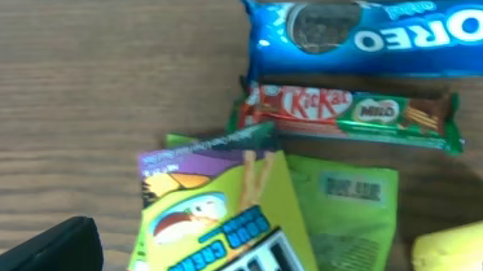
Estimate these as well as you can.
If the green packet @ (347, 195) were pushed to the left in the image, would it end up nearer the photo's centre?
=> yes
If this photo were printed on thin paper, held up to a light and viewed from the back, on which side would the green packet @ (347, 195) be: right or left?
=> left
